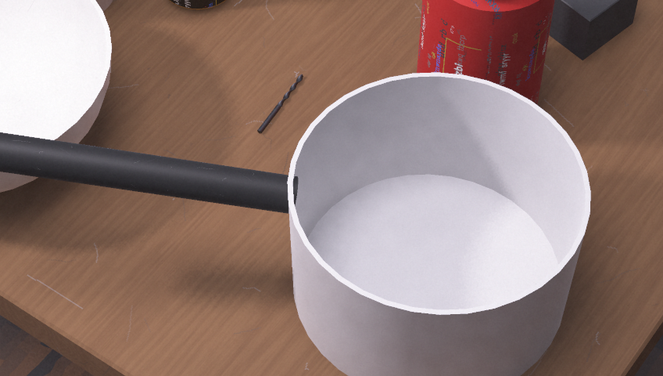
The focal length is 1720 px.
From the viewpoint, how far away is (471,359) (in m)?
0.952

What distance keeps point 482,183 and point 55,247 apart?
268 mm

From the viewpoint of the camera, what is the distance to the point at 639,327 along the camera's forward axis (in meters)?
1.019

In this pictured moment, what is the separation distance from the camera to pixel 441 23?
3.377 ft

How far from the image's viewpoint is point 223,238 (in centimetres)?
105.5

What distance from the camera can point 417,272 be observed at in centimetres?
103.6

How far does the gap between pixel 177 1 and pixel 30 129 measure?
0.461 feet

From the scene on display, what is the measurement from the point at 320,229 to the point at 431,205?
0.071 meters

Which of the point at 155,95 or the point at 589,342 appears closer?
the point at 589,342

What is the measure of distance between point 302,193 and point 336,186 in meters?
0.050

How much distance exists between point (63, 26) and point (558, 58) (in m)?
0.328

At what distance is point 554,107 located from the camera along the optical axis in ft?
3.679

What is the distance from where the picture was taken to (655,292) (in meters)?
1.034

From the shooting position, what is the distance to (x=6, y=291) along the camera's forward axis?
3.378ft

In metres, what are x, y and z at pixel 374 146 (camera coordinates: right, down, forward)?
(0.027, -0.025, 1.050)

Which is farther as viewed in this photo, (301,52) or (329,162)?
(301,52)

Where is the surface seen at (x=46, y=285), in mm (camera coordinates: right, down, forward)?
(-172, 59, 1032)

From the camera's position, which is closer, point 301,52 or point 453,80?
point 453,80

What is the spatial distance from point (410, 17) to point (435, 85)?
0.161 metres

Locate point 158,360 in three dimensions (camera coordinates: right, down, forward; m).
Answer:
(-0.101, 0.101, 1.001)

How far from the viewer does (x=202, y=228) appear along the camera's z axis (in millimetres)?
1059
